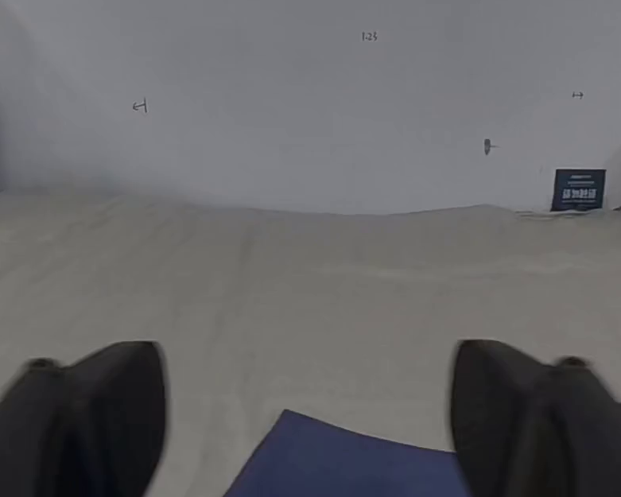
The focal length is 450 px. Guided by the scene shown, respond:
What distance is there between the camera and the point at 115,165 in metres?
1.239

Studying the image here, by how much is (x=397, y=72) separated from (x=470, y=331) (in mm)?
726

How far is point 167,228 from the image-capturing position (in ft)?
3.250

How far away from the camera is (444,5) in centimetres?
100.3

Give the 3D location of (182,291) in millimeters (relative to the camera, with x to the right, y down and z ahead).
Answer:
(-210, 76, 732)

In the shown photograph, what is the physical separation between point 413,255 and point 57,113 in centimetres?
110.2

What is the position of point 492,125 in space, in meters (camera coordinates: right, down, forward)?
(0.493, -0.314, 1.115)

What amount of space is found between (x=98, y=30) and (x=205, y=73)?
14.27 inches

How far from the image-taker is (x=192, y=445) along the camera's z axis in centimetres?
43.7

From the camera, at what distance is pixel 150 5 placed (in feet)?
3.456

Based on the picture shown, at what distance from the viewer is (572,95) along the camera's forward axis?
3.489ft

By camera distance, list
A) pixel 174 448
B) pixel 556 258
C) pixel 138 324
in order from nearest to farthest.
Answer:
1. pixel 174 448
2. pixel 138 324
3. pixel 556 258

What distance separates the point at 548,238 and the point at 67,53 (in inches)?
54.96

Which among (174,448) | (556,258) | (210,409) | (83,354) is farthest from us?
(556,258)

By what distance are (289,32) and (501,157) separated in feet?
2.189

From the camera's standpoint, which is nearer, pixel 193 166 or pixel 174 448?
pixel 174 448

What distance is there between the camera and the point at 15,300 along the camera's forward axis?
636mm

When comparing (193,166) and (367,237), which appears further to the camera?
(193,166)

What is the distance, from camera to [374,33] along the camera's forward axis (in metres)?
1.047

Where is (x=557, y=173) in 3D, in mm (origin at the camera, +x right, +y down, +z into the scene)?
(705, -184, 1151)

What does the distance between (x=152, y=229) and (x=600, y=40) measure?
4.216ft

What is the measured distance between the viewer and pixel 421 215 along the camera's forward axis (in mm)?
1135

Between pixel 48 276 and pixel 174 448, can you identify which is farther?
pixel 48 276
